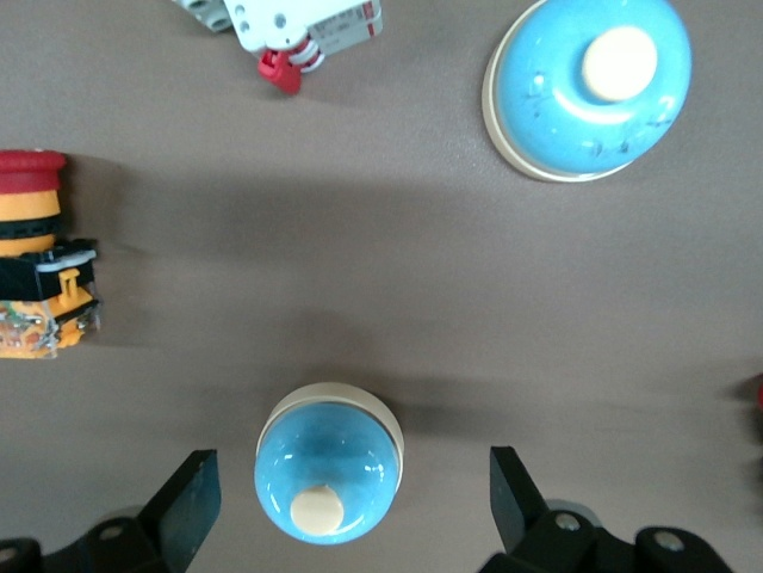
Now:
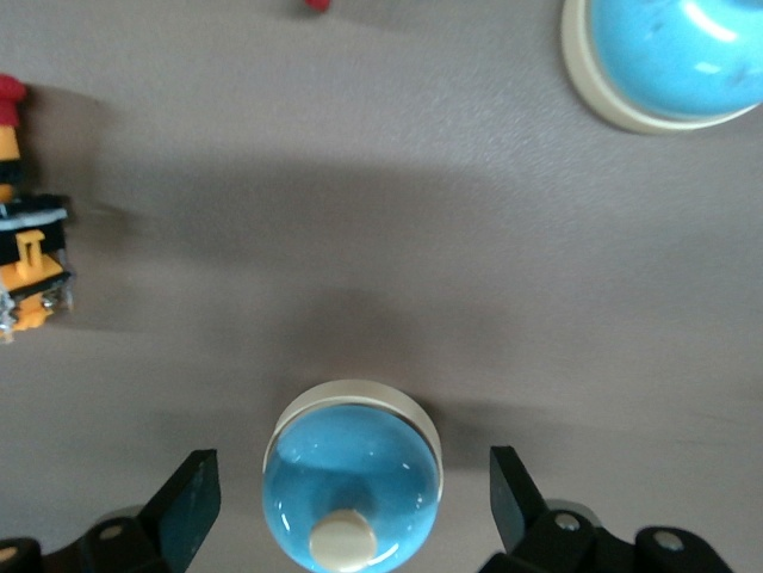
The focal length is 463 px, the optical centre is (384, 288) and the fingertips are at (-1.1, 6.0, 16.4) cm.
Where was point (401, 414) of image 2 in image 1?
[366, 410]
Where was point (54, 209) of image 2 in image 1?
[86, 251]
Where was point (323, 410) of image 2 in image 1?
[303, 407]
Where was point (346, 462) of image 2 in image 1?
[321, 449]
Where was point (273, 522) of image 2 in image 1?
[264, 499]
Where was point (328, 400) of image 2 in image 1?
[307, 399]
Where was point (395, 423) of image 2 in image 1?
[360, 417]
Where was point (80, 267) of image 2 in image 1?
[106, 296]
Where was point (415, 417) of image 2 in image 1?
[379, 412]
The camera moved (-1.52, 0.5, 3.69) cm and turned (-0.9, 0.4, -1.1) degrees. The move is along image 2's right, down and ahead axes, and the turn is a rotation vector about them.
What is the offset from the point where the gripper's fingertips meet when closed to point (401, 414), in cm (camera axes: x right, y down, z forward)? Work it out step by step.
In image 1: (366, 410)
Lens distortion: small
Corrected for the turn = (366, 410) rotated by (0.9, -0.4, 1.1) degrees = (361, 402)
Parallax in x = 361 - 401 = -40 px
Pixels from centre = 361 - 384 = -23 px
Depth = (focal length * move right - pixels from centre * move ahead) / parallax = (463 * (-1.52) - (-23) * 3.69) / (-40) = (-703.76 - (-84.87)) / (-40) = -618.89 / (-40) = 15.5 cm
Right of the camera = (x - centre x) * depth / focal length = (401 - 384) * 15.5 / 463 = 0.6 cm
Down from the camera = (y - centre y) * depth / focal length = (414 - 288) * 15.5 / 463 = 4.2 cm
Offset = (right, down, depth) - fingertips = (0.6, 4.2, 15.5) - (-1.1, 6.0, 16.4) = (1.7, -1.8, -0.9) cm
Between the fingers? maybe
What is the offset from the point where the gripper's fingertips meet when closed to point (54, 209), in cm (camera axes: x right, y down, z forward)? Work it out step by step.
In image 1: (86, 251)
Lens distortion: small
Corrected for the turn = (86, 251) rotated by (0.9, -0.4, 1.1) degrees = (82, 238)
Parallax in y = 238 - 209 = 29 px
Pixels from centre = 238 - 288 = -50 px
Depth = (focal length * move down - pixels from centre * move ahead) / parallax = (463 * 0.5 - (-50) * 3.69) / 29 = (231.5 - (-184.5)) / 29 = 416 / 29 = 14.3 cm
Right of the camera = (x - centre x) * depth / focal length = (54 - 384) * 14.3 / 463 = -10.2 cm
Down from the camera = (y - centre y) * depth / focal length = (209 - 288) * 14.3 / 463 = -2.4 cm
Offset = (right, down, depth) - fingertips = (-10.2, -2.4, 14.3) - (-1.1, 6.0, 16.4) = (-9.1, -8.4, -2.1) cm
Between the fingers? no
